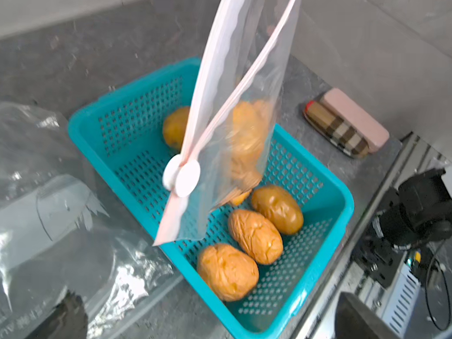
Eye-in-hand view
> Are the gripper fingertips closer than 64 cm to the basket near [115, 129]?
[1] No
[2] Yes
2
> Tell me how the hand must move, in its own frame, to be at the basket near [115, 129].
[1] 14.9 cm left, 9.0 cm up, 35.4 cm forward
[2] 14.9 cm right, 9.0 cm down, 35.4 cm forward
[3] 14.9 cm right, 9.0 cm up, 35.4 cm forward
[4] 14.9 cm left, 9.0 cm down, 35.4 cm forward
4
